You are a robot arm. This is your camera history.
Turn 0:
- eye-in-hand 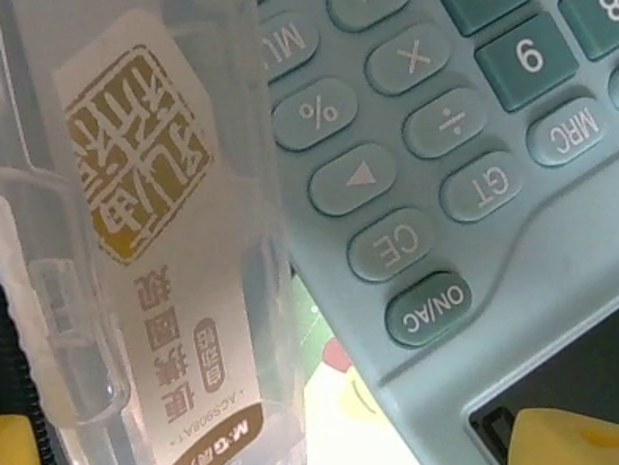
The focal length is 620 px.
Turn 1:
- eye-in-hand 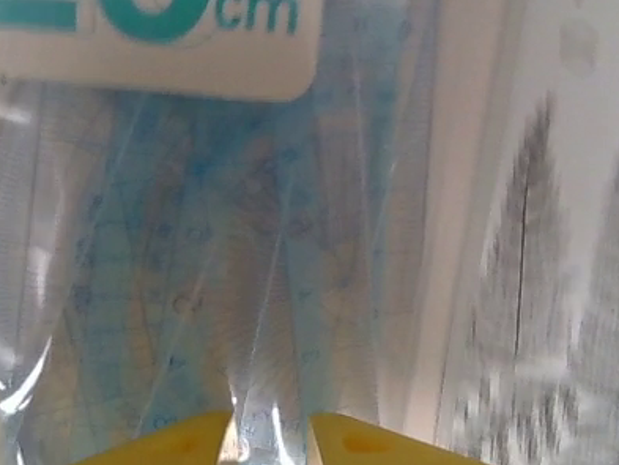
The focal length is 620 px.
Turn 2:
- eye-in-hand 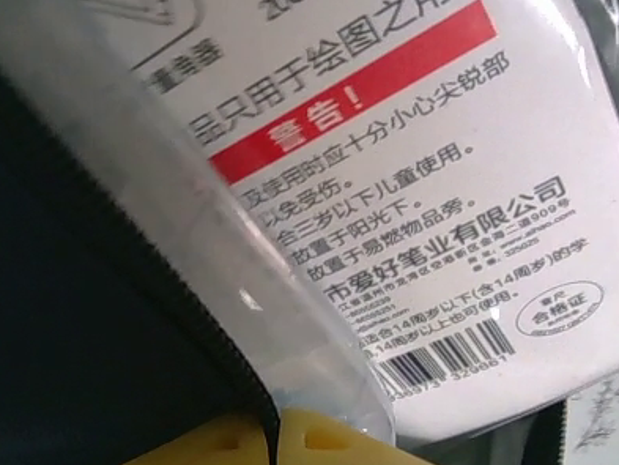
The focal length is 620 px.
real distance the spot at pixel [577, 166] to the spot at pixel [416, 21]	4 cm.
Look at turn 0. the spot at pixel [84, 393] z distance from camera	9 cm.
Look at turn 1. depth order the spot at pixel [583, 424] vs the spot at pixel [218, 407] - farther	The spot at pixel [583, 424].
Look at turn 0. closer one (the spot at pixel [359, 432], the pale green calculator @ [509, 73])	The pale green calculator @ [509, 73].
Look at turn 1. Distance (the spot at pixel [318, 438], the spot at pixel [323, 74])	5 cm.
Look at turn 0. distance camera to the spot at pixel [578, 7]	12 cm.
